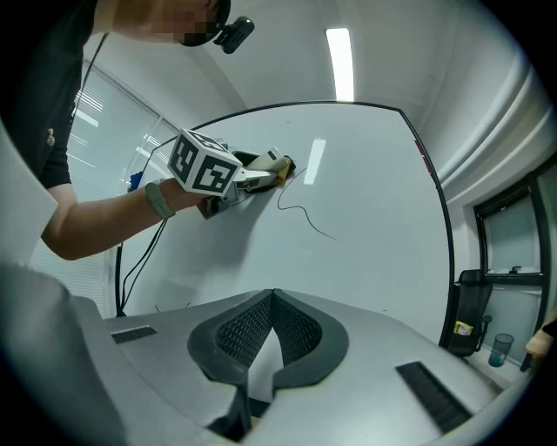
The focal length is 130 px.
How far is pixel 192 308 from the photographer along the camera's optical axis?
67mm

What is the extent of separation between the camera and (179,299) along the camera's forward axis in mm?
278

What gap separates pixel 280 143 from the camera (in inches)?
12.61

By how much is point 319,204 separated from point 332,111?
0.321 metres

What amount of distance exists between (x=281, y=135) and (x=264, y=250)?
0.309 meters

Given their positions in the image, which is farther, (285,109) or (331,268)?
(285,109)

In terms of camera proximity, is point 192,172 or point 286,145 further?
point 286,145

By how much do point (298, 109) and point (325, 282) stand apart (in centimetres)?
49.7

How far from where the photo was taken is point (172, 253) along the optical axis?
316 millimetres

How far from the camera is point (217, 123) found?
1.427 feet

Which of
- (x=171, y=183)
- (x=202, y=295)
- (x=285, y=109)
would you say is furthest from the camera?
(x=285, y=109)

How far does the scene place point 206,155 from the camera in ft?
0.448

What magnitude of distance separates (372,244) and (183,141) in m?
0.344

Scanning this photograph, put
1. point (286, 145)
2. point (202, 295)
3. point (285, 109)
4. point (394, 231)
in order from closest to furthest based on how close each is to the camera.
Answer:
point (394, 231) → point (202, 295) → point (286, 145) → point (285, 109)

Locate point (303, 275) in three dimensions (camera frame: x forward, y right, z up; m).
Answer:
(0.229, 0.047, -0.100)

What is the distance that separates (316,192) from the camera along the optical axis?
0.262 meters

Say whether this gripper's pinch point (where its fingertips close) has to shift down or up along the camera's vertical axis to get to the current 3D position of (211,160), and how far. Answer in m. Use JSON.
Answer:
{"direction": "up", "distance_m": 0.129}

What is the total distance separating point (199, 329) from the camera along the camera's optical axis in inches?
1.97

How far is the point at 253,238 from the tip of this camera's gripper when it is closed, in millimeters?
168

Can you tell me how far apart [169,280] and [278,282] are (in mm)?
327

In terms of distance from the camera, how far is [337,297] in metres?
0.206

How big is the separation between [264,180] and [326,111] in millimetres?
324

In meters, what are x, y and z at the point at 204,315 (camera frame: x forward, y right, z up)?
(0.063, -0.044, -0.056)

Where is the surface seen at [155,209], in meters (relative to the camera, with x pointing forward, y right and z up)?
(0.169, -0.202, 0.020)

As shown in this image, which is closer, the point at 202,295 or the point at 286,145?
the point at 202,295

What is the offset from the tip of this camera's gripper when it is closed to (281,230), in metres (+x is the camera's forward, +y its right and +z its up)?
(0.153, 0.014, 0.035)

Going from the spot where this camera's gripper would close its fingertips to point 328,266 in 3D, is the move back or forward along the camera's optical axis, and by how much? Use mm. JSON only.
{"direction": "forward", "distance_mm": 116}
